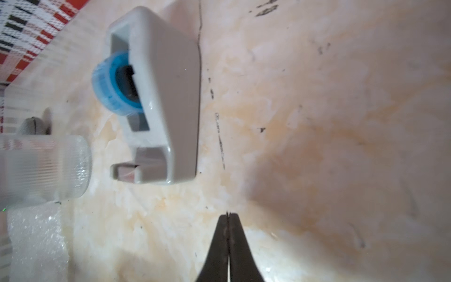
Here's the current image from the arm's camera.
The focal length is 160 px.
* **tool-frame up/down offset to the bubble wrap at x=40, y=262:** Down by 221 mm
* **the bubble wrap offset from the fingertips along pointing direction:** 94 mm
* **left or right from the fingertips to the bubble wrap:** Left
